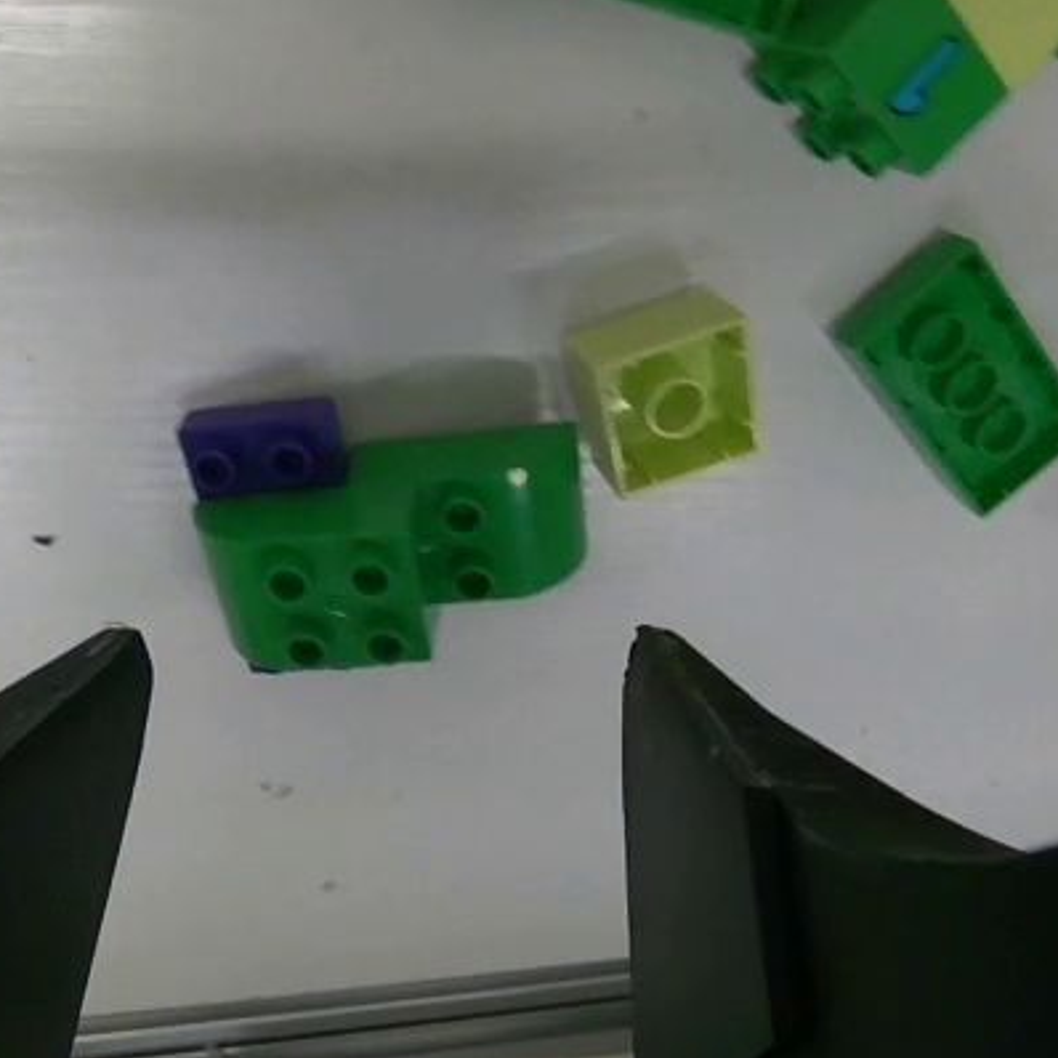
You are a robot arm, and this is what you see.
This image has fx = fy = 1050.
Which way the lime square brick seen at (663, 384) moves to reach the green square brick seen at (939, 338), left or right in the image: right.
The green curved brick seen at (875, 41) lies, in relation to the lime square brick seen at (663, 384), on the right side of it in the image.
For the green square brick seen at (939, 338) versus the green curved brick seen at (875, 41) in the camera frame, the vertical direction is down.
